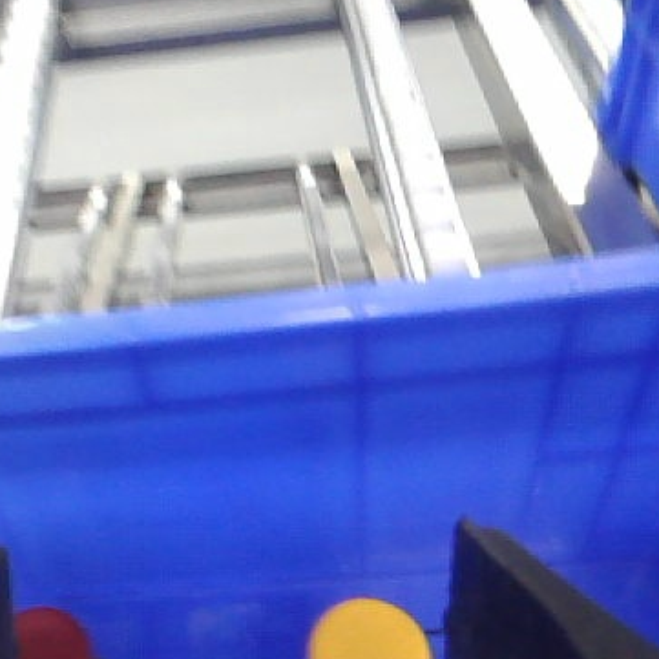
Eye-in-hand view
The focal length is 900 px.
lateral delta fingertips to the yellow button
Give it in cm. 4.6 cm right
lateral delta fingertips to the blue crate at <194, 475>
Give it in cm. 1.1 cm left
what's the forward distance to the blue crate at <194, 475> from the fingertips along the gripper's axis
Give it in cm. roughly 19.5 cm
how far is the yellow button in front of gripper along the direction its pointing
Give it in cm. roughly 13.9 cm
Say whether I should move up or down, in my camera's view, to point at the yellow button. down
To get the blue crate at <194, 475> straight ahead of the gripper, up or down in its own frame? down
